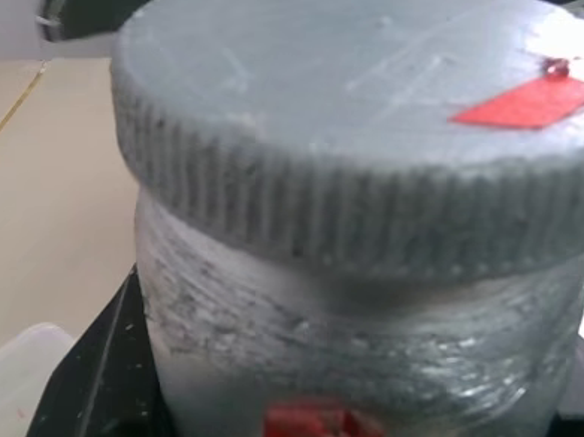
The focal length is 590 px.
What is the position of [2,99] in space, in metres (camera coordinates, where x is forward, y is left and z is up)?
(0.550, 0.280, 0.116)

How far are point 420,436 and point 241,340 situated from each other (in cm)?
1.9

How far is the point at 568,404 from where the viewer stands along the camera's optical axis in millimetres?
63

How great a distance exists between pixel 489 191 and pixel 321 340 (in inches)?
0.77

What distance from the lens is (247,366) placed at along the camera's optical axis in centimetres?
5.5

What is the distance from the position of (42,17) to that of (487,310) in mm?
97

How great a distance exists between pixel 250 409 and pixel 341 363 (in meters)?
0.010

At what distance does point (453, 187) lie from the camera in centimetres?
4.9

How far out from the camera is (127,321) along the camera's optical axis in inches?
2.84

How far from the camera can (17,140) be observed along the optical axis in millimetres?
479

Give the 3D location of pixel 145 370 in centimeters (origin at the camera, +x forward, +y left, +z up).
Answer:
(6.5, 1.6, -1.7)

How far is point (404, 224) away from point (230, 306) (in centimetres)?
1.7

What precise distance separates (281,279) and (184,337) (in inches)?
0.48

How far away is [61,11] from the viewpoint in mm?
109

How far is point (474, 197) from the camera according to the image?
0.049m

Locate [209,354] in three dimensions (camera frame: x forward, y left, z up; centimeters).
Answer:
(5.6, 0.8, -1.3)

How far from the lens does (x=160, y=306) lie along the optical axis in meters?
0.059

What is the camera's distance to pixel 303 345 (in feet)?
0.177
